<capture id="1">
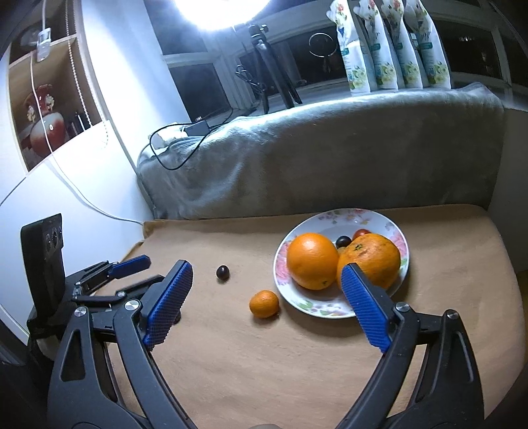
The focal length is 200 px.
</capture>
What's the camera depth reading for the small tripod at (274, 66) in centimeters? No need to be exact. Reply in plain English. In camera coordinates, the small tripod at (274, 66) has a depth of 32 cm.
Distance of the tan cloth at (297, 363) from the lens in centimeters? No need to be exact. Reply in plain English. The estimated depth of the tan cloth at (297, 363) from the camera is 17 cm.
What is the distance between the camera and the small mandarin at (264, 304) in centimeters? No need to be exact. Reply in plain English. Measured from the camera, the small mandarin at (264, 304) is 22 cm away.
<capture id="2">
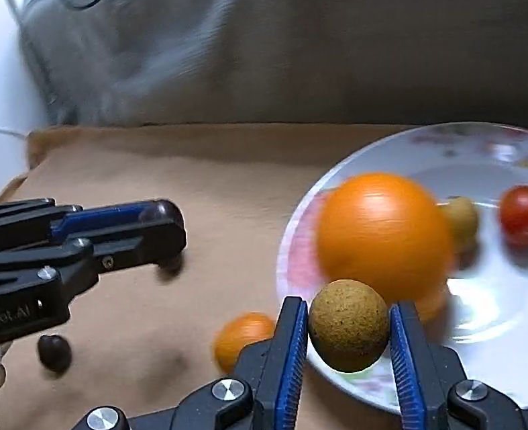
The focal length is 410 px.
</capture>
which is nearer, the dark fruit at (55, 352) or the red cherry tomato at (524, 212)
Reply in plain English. Between the dark fruit at (55, 352) and the red cherry tomato at (524, 212), the one closer to the camera is the red cherry tomato.
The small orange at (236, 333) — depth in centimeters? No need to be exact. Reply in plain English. The range from the camera to the small orange at (236, 333) is 19 cm.
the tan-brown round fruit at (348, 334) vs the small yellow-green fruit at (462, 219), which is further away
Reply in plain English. Out of the tan-brown round fruit at (348, 334) and the small yellow-green fruit at (462, 219), the one further from the camera is the small yellow-green fruit.
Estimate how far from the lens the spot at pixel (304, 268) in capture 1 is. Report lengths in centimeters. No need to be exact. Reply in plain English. The range from the camera to the spot at pixel (304, 268) in capture 1 is 22 cm.
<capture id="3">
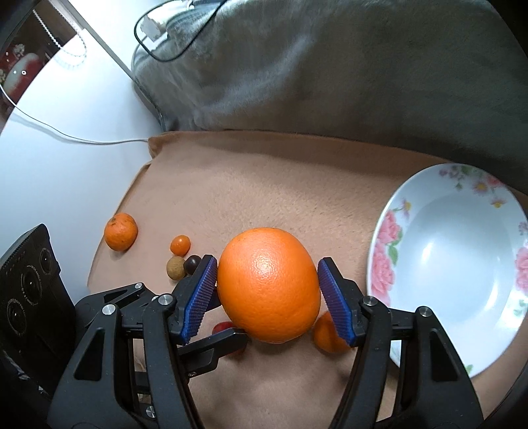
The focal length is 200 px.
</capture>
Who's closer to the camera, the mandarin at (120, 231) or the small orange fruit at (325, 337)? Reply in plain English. In this photo, of the mandarin at (120, 231) and the small orange fruit at (325, 337), the one closer to the camera is the small orange fruit.
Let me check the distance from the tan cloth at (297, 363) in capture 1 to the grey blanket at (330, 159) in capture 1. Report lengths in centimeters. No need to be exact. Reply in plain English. The 3D distance between the tan cloth at (297, 363) in capture 1 and the grey blanket at (330, 159) in capture 1 comes to 27 cm.
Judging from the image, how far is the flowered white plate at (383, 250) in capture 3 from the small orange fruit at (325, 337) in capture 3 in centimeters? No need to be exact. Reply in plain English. The segment joining the flowered white plate at (383, 250) in capture 3 and the small orange fruit at (325, 337) in capture 3 has a length of 7 cm.
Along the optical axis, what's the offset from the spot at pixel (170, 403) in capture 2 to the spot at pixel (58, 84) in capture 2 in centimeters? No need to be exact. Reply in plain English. The additional distance from the camera to the spot at pixel (58, 84) in capture 2, beyond the spot at pixel (170, 403) in capture 2, is 28 cm.
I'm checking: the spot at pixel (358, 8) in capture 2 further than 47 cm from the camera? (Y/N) N.
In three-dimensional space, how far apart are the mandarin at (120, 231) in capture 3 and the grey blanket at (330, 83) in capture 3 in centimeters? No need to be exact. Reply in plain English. The distance from the mandarin at (120, 231) in capture 3 to the grey blanket at (330, 83) in capture 3 is 37 cm.
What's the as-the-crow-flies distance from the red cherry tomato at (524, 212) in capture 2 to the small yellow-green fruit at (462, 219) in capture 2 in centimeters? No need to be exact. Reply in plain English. distance from the red cherry tomato at (524, 212) in capture 2 to the small yellow-green fruit at (462, 219) in capture 2 is roughly 3 cm
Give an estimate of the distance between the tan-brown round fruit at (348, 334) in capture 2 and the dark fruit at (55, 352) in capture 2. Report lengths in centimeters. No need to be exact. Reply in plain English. The distance of the tan-brown round fruit at (348, 334) in capture 2 from the dark fruit at (55, 352) in capture 2 is about 23 cm.
